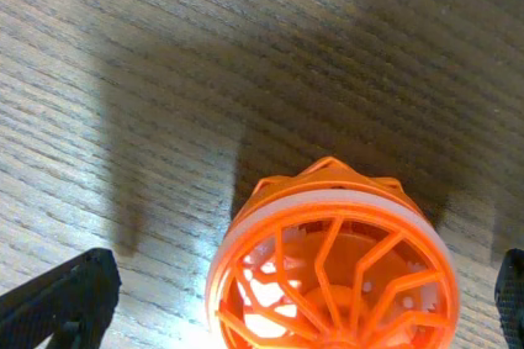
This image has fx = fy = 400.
The separation between the fingertips and the orange toy measures 2.1 cm.
